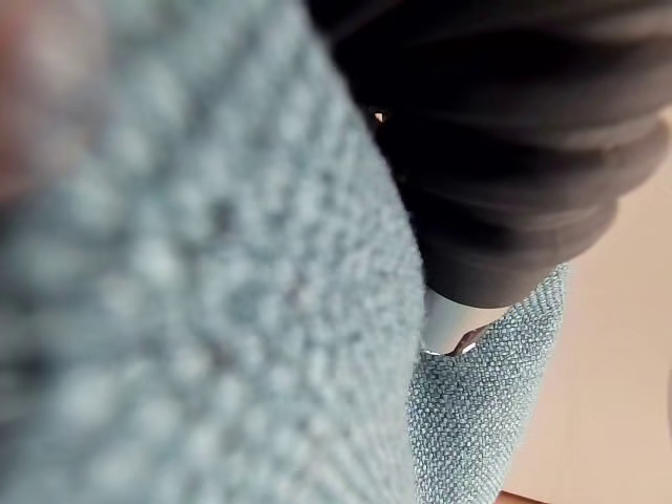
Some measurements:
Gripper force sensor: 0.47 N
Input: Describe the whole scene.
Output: A blue-green woven fabric fills the left side of the view, very close to the camera and blurry. A dark, ridged object sits at the upper right with a pale part below it, and more of the fabric shows beneath. The background on the right is a plain beige surface.
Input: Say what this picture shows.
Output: It shows a close-up of blue-green woven fabric next to a dark, ridged object, against a beige background.
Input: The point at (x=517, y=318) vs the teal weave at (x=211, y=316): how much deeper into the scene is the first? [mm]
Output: 72 millimetres
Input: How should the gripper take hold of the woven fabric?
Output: Pinch a fold gently, without snagging it.
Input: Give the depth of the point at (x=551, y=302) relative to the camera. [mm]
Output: 106 millimetres
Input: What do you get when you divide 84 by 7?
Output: 84 divided by 7 is 12.
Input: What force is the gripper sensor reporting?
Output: 0.47 N
